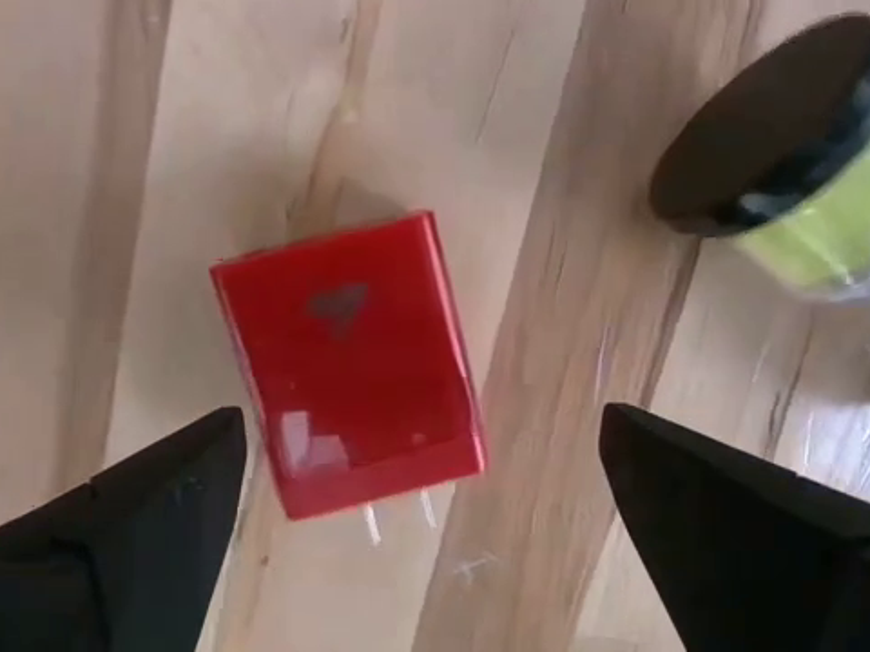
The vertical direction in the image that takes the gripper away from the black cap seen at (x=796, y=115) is down.
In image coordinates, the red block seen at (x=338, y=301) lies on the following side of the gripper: left.
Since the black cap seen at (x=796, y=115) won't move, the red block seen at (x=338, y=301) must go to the right in the image to meet it.
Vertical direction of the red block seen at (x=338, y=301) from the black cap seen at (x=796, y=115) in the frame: down
